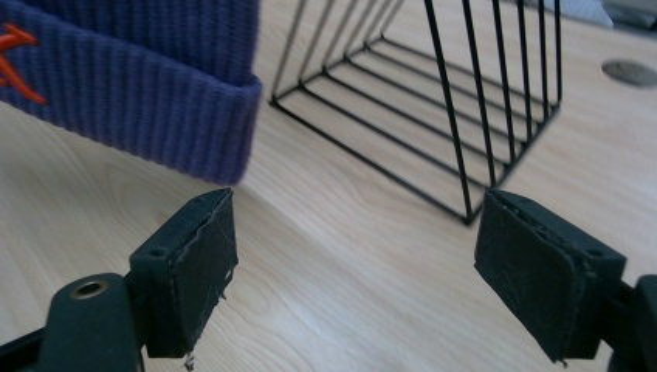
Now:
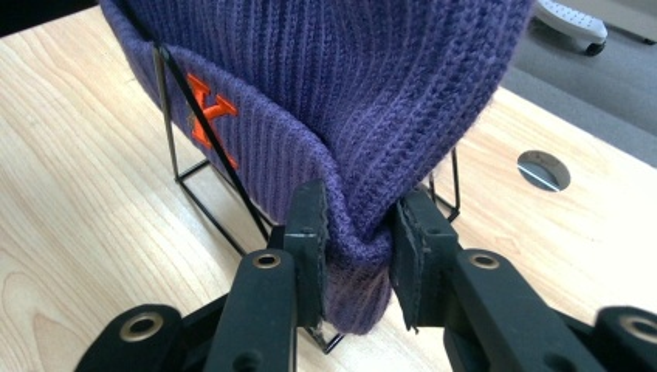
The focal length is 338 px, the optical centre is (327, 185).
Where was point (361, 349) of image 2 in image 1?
hidden
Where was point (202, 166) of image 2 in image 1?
[291, 92]
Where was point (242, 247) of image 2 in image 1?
[352, 149]
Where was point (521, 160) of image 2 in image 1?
[604, 69]
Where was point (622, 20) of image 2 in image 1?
out of view
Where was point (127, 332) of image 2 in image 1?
on the gripper
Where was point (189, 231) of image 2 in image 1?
[295, 141]
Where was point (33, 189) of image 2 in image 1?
hidden
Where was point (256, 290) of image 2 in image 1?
on the gripper
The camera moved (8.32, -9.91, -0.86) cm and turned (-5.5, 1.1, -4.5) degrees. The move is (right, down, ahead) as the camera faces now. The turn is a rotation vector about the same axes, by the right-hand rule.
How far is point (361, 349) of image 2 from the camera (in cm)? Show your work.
Same point in image 1: hidden, so can't triangulate
Depth ≈ 22.6 cm
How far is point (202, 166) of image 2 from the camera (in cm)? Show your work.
Same point in image 1: (291, 92)
Lens distortion: small
Without the rotation = (291, 92) rotated by (5.5, -1.1, 4.5) degrees = (292, 53)
Shift in y = 53 - 166 = -113 px
Pixels from centre = 53 - 185 = -132 px
Depth = (focal length · move down - pixels from centre · move ahead) / shift = (338 · (-9.91) - (-132) · (-0.86)) / (-113) = (-3349.58 - 113.52) / (-113) = -3463.1 / (-113) = 30.6 cm
